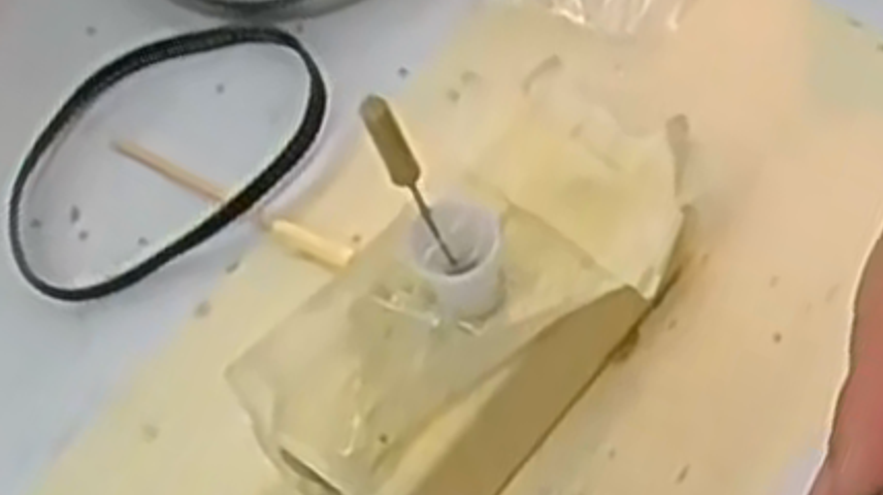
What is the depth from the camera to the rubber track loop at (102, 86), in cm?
29.6
